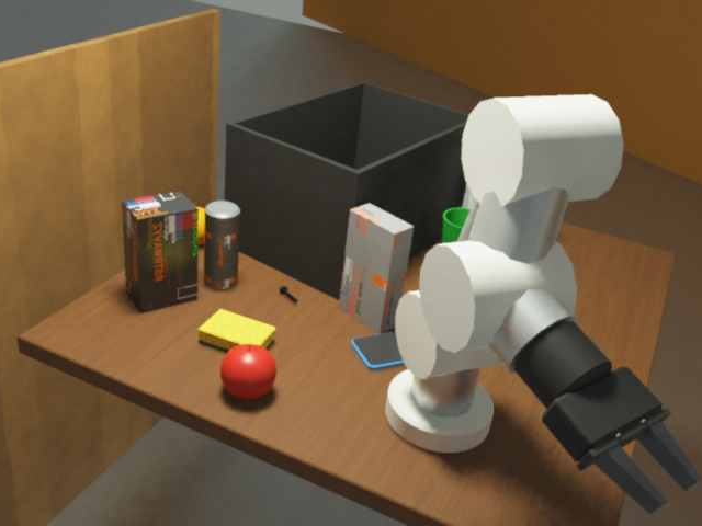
**Question:** Figure out whether the box near (160, 250) or point (466, 343) is nearer the camera.
Options: the box near (160, 250) | point (466, 343)
**Answer:** point (466, 343)

**Question:** How far off is the sponge near (234, 332) from whoever took this picture?
Options: 500 millimeters | 2233 millimeters | 1056 millimeters | 236 millimeters
**Answer:** 1056 millimeters

**Question:** Looking at this photo, what's the depth of the can near (221, 244)?
Options: 1147 millimeters | 696 millimeters
**Answer:** 1147 millimeters

**Question:** Which one is closer up, point (181, 260) or point (49, 93)?
Options: point (49, 93) | point (181, 260)
**Answer:** point (181, 260)

